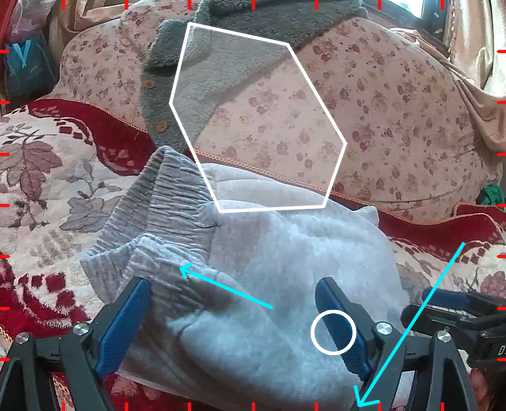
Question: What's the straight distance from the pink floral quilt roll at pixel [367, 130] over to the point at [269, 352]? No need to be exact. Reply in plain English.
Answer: Measured point to point, the pink floral quilt roll at pixel [367, 130] and the point at [269, 352] are 56 cm apart.

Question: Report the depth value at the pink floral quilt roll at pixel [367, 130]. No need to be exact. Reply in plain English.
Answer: From the lens, the pink floral quilt roll at pixel [367, 130] is about 51 cm away.

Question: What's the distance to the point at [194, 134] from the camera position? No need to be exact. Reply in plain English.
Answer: Seen from the camera, the point at [194, 134] lies at a depth of 48 cm.

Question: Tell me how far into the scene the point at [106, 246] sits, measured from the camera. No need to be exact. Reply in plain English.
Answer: The point at [106, 246] has a depth from the camera of 15 cm.

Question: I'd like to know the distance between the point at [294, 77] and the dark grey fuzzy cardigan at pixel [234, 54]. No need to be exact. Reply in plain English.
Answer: Between the point at [294, 77] and the dark grey fuzzy cardigan at pixel [234, 54], the distance is 15 cm.

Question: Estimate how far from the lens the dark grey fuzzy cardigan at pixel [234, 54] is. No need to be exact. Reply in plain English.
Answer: The dark grey fuzzy cardigan at pixel [234, 54] appears at a camera distance of 45 cm.

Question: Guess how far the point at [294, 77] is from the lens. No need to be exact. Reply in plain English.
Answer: Relative to the camera, the point at [294, 77] sits at a depth of 50 cm.

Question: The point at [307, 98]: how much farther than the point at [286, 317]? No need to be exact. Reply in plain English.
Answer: How much farther the point at [307, 98] is than the point at [286, 317] from the camera: 37 cm.

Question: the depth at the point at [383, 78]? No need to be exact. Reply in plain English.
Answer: The distance from the camera to the point at [383, 78] comes out to 48 cm.

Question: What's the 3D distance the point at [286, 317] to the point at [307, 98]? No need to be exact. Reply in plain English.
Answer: Measured in 3D, the distance from the point at [286, 317] to the point at [307, 98] is 50 cm.

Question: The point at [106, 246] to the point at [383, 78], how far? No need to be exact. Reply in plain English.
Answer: The point at [106, 246] and the point at [383, 78] sit about 68 cm from each other.

